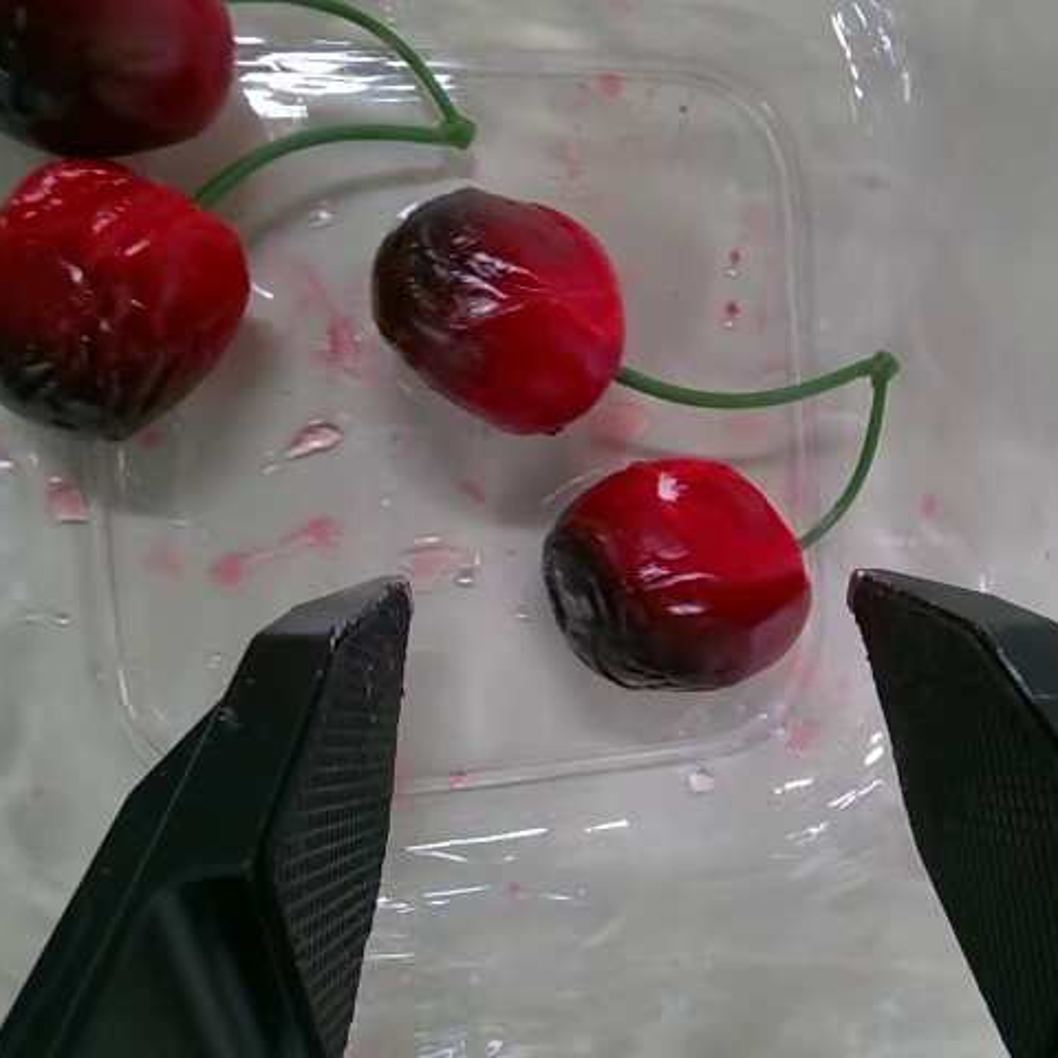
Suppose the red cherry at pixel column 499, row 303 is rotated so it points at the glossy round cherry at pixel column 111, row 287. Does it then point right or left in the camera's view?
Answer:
Left
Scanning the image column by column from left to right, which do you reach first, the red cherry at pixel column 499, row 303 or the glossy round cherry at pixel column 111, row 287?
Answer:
The glossy round cherry
